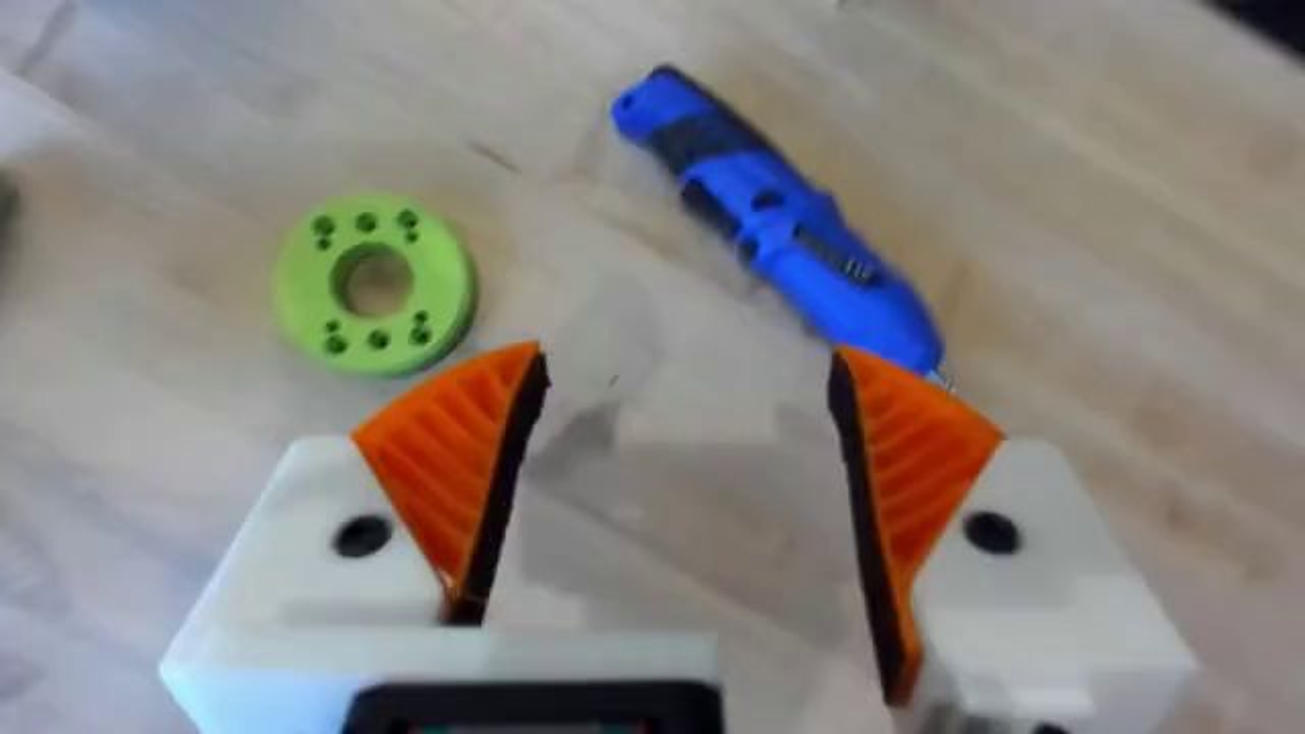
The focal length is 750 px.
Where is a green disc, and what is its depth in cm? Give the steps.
Pixel: (359, 231)
Endpoints: (276, 284), (474, 284)
Span in the image = 474 − 276 = 198 px
Actual span ≈ 9.0 cm
Distance from the camera = focal length × actual span ÷ span in the image = 750 × 9.0 ÷ 198 = 34.1 cm
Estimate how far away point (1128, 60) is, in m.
0.439
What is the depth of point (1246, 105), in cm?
44.4
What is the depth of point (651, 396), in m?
0.377
